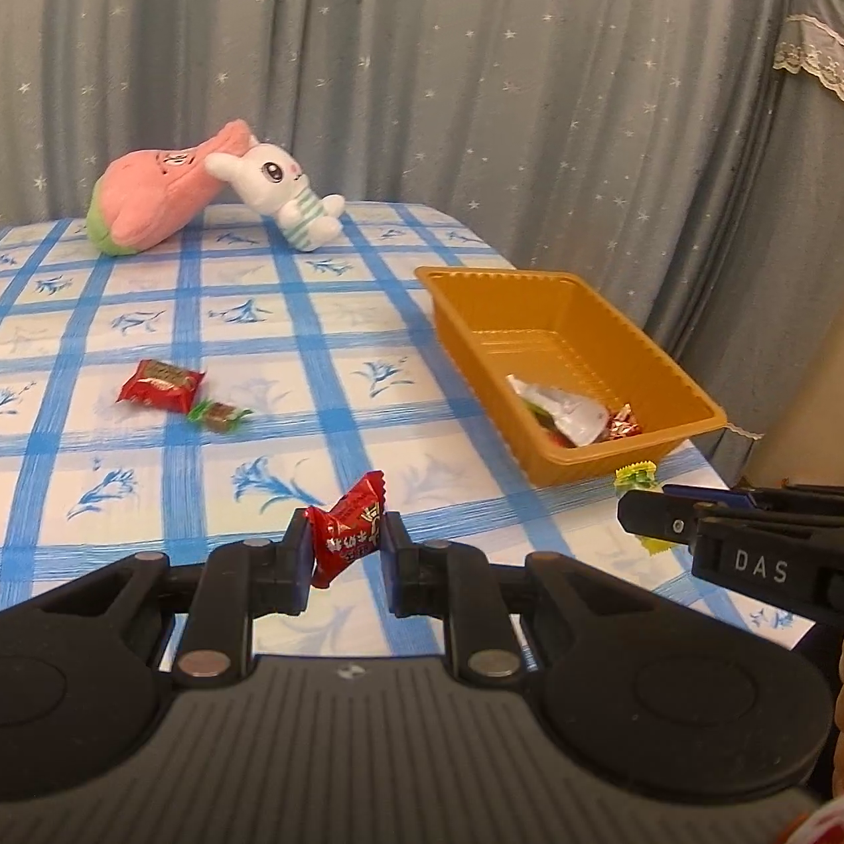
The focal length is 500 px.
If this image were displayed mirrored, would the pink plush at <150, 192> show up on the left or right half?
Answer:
Right.
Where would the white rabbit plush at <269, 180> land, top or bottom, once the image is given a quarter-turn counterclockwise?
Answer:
Bottom.
